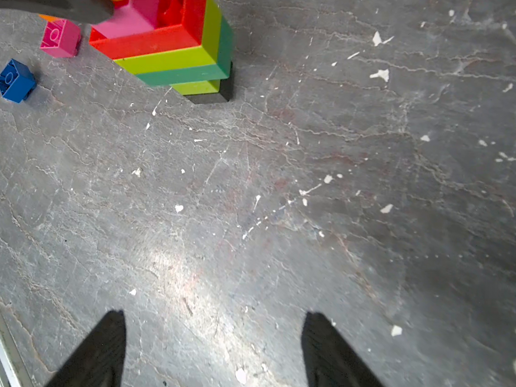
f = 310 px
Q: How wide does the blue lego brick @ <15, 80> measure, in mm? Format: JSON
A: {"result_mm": 40}
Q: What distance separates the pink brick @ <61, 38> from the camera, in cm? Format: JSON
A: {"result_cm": 32.2}
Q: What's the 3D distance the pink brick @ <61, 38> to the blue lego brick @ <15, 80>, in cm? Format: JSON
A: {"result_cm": 7.2}
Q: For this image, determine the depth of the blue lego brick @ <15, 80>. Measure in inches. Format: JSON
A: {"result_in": 13.4}
